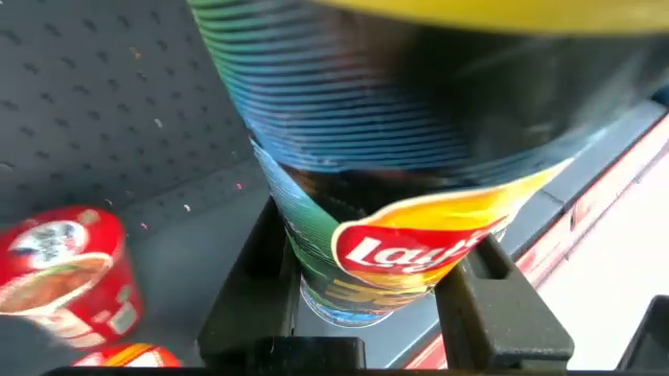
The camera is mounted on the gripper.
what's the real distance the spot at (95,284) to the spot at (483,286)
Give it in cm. Around 27.9 centimetres.
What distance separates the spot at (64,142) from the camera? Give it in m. Around 0.303 metres.
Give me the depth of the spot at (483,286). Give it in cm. Around 7.7 centimetres.
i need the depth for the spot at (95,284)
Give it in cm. Around 25.3 centimetres.
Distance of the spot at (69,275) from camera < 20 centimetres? No.
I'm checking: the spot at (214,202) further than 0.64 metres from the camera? No.
